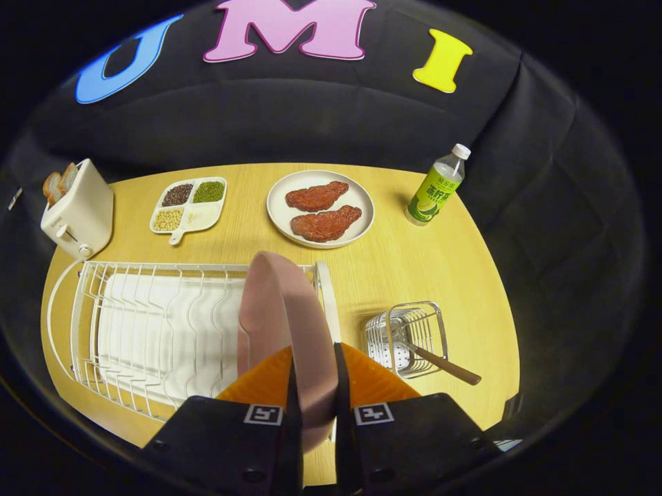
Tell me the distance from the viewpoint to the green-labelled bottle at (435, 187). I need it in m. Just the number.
0.361
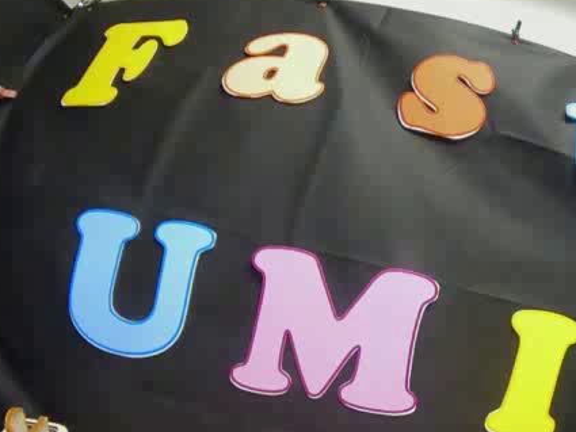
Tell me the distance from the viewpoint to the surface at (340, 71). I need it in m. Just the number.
0.904
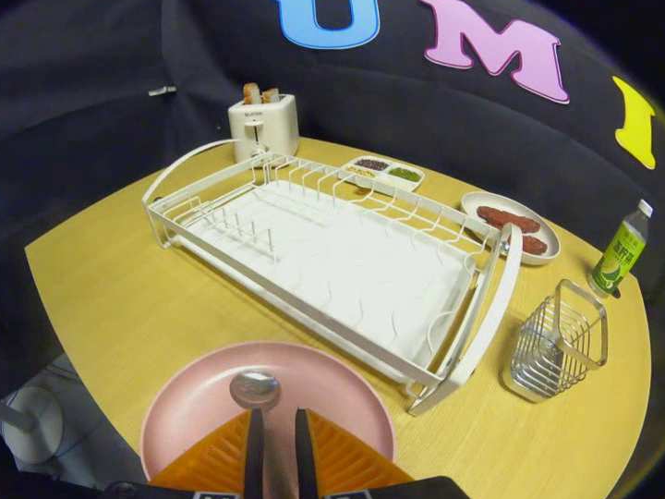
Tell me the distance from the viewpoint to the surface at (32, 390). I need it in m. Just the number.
0.590
